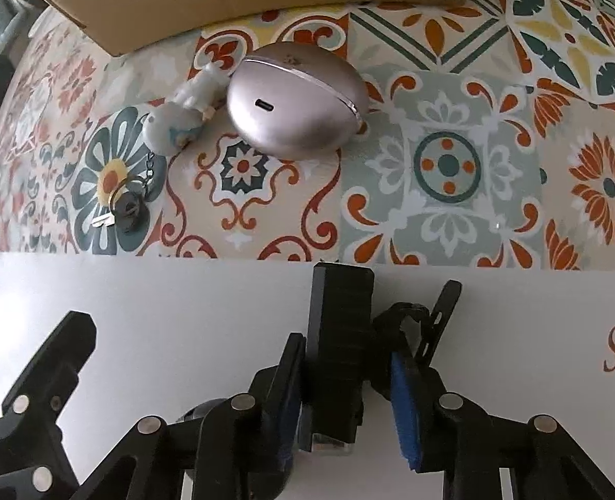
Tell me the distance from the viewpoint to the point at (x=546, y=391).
I'd say 105 millimeters.

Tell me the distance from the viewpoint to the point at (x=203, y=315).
I'd say 143 millimeters.

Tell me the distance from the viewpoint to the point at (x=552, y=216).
I'd say 111 millimeters.

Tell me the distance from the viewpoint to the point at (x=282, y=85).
I'd say 111 millimeters.

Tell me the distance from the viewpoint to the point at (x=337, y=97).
I'd say 108 millimeters.

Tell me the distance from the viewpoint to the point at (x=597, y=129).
I'd say 105 millimeters.

